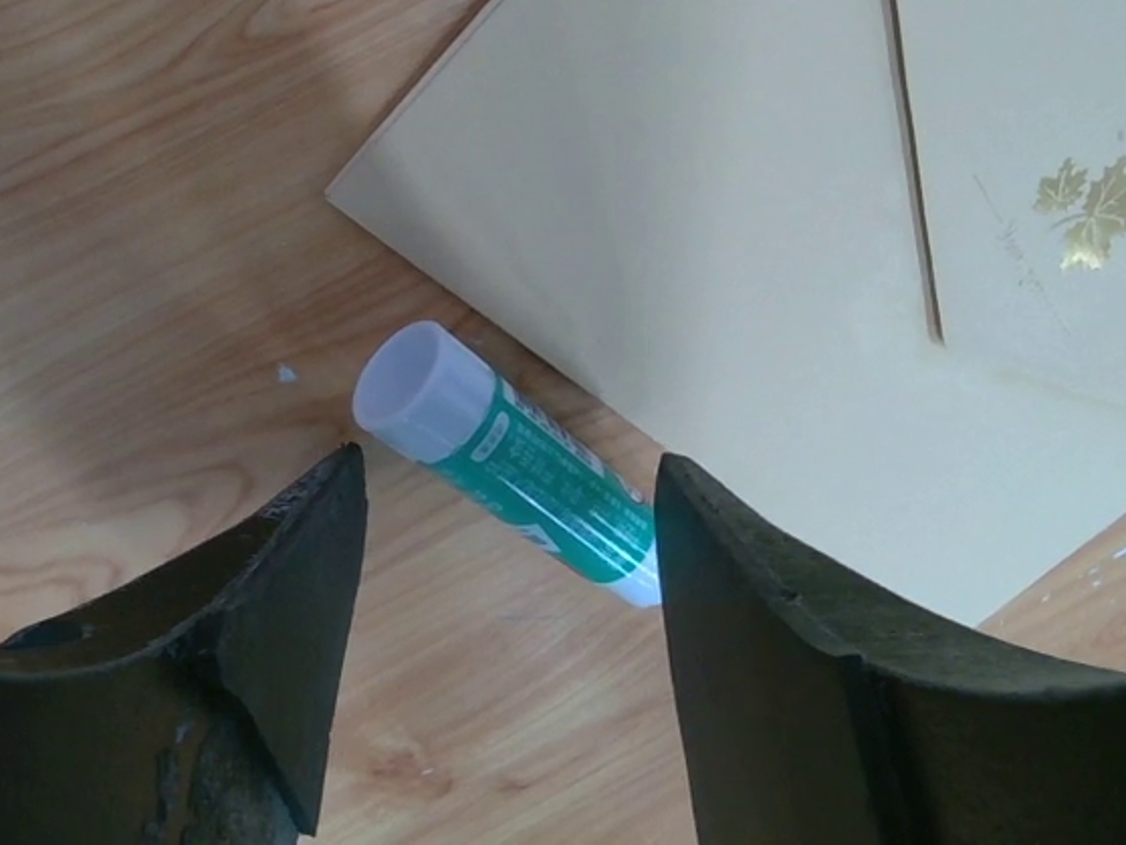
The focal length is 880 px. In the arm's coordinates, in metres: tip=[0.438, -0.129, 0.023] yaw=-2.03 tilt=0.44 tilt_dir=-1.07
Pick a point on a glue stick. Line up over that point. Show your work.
Glue stick: pixel (440, 410)
Spot straight below the gripper: (510, 471)
Gap right in the image ≈ -0.013 m
Gap up in the image ≈ 0.019 m
Image right, in the arm's axes = (cos(yaw), sin(yaw)) = (cos(-2.03), sin(-2.03)) = (-0.443, -0.896)
Image up, in the arm's axes = (-sin(yaw), cos(yaw)) = (0.896, -0.443)
Move = gap right × image right + gap up × image up = -0.013 × (-0.443, -0.896) + 0.019 × (0.896, -0.443) = (0.023, 0.003) m
Goal = tip + move = (0.438, -0.129) + (0.023, 0.003) = (0.461, -0.126) m
Distance to move = √(0.023² + 0.003²) = 0.023 m
Lined up to begin with (within 0.02 m)? 0.023 ≥ 0.02, so no
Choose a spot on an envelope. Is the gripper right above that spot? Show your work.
Envelope: pixel (783, 160)
Spot straight below the gripper: (510, 471)
Gap right in the image ≈ 0.049 m
Gap up in the image ≈ 0.049 m
Image right, in the arm's axes = (cos(yaw), sin(yaw)) = (cos(-2.03), sin(-2.03)) = (-0.443, -0.896)
Image up, in the arm's axes = (-sin(yaw), cos(yaw)) = (0.896, -0.443)
Move = gap right × image right + gap up × image up = 0.049 × (-0.443, -0.896) + 0.049 × (0.896, -0.443) = (0.022, -0.066) m
Goal = tip + move = (0.438, -0.129) + (0.022, -0.066) = (0.460, -0.195) m
Distance to move = √(0.022² + (-0.066)²) = 0.070 m
Lined up (within 0.02 m)? 0.070 ≥ 0.02, so no
